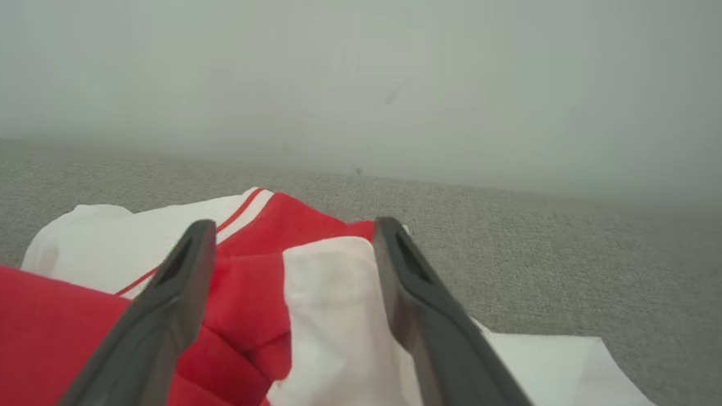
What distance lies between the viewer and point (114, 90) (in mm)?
393

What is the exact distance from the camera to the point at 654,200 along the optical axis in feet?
1.39

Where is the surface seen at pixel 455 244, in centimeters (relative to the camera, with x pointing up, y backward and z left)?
(-2.6, -26.5, -5.9)

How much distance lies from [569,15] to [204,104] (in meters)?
0.34

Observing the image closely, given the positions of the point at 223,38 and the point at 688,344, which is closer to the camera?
the point at 688,344

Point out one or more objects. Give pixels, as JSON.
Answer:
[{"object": "white cloth", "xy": [332, 337]}]

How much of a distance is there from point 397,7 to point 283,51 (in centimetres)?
10.7

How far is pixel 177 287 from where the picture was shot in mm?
81

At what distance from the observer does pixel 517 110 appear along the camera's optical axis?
0.38 m

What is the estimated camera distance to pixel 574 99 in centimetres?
37.1

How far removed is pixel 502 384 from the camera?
66 mm

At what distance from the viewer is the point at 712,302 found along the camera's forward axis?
0.826ft

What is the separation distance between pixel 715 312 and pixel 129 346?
0.30m

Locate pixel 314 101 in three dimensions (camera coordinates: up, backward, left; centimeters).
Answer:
(10.0, -38.8, 4.6)

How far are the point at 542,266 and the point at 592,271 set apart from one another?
0.03m

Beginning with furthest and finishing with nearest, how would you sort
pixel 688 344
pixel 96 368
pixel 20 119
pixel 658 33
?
pixel 20 119 > pixel 658 33 > pixel 688 344 > pixel 96 368

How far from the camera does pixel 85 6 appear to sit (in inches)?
13.56
